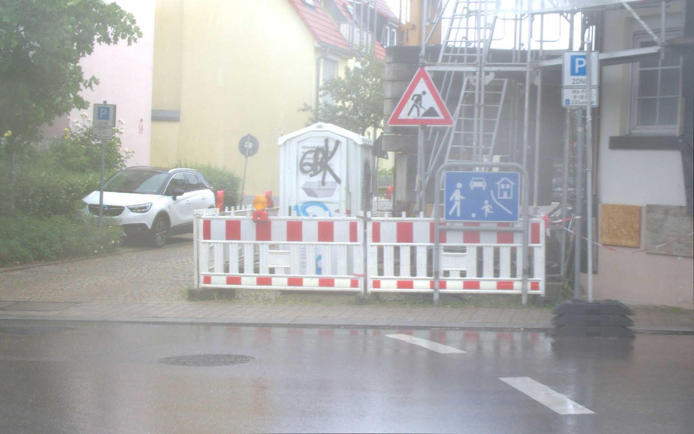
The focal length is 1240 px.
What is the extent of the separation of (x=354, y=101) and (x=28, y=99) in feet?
68.0

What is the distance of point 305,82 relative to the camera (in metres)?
40.7

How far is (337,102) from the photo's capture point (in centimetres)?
3852

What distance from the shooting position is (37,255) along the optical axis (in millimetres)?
20254

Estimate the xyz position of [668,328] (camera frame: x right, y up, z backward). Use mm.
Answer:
(3377, -1203, -12935)

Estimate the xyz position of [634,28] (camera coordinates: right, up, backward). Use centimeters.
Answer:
(362, 229, -1548)

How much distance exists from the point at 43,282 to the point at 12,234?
96.4 inches

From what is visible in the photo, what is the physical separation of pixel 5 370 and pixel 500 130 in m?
11.0

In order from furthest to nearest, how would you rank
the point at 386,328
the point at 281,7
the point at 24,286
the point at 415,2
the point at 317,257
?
1. the point at 281,7
2. the point at 415,2
3. the point at 24,286
4. the point at 317,257
5. the point at 386,328

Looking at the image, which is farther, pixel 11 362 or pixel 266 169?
pixel 266 169

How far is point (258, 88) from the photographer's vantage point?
41132mm

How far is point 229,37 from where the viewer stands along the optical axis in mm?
41401

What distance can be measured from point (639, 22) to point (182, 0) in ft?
96.9

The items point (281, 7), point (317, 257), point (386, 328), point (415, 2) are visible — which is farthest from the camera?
point (281, 7)

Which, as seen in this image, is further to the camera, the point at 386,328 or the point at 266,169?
the point at 266,169

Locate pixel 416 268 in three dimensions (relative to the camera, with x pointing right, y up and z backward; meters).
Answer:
(1.08, -0.83, -18.72)

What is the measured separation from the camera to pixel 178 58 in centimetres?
4317

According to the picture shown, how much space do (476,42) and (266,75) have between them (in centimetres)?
2317

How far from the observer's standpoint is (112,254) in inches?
878

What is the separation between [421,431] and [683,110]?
8.06 metres

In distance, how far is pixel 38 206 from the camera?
78.0 ft

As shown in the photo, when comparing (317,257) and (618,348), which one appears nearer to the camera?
(618,348)

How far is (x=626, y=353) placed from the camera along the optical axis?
39.9 feet
